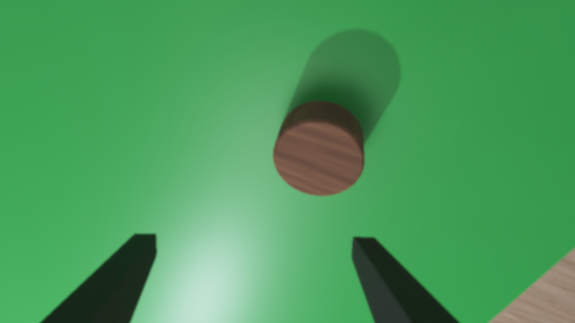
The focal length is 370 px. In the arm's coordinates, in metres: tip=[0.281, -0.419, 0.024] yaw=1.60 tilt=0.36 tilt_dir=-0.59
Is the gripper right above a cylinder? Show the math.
Cylinder: pixel (319, 149)
Where the gripper would land: (288, 131)
Error right in the image ≈ 0.017 m
Error up in the image ≈ -0.008 m
Image right, in the arm's axes = (cos(yaw), sin(yaw)) = (cos(1.60), sin(1.60)) = (-0.029, 1.000)
Image up, in the arm's axes = (-sin(yaw), cos(yaw)) = (-1.000, -0.029)
Move = error right × image right + error up × image up = 0.017 × (-0.029, 1.000) + (-0.008) × (-1.000, -0.029) = (0.008, 0.017) m
Goal = tip + move = (0.281, -0.419) + (0.008, 0.017) = (0.289, -0.402) m
Length of the move = √(0.008² + 0.017²) = 0.019 m
Lined up (within 0.02 m)? 0.019 < 0.02, so yes
